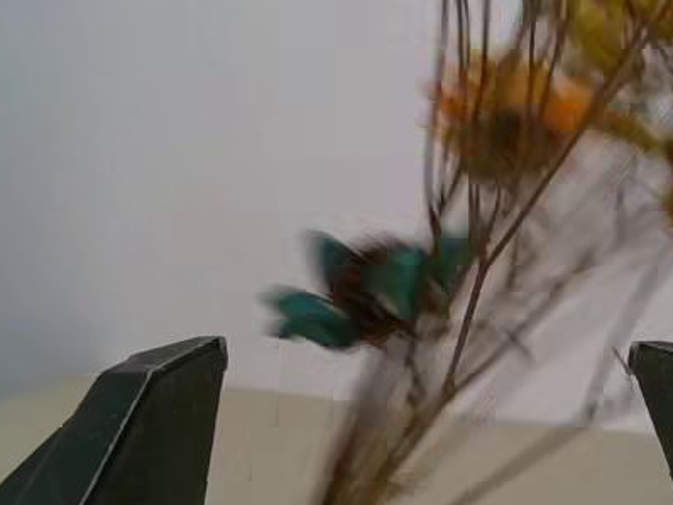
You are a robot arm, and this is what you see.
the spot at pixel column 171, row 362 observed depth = 8 cm
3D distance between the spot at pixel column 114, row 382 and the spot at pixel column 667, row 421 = 7 cm
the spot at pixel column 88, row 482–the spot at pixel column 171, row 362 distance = 2 cm
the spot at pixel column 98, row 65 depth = 85 cm
